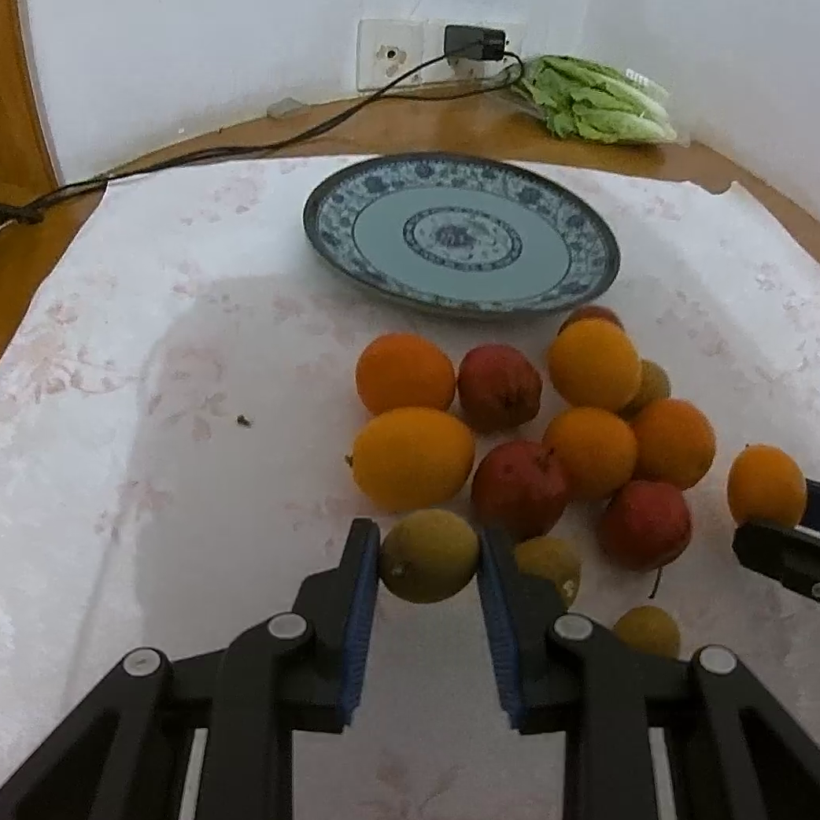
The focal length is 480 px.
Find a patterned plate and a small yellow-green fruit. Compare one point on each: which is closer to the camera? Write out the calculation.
Patterned plate: at (449, 234), depth ≈ 25.9 cm
Small yellow-green fruit: at (427, 560), depth ≈ 10.8 cm
Comparison: 10.8 < 25.9
Closer: small yellow-green fruit
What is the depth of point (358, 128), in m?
0.386
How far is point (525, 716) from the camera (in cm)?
6.4
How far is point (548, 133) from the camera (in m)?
0.430
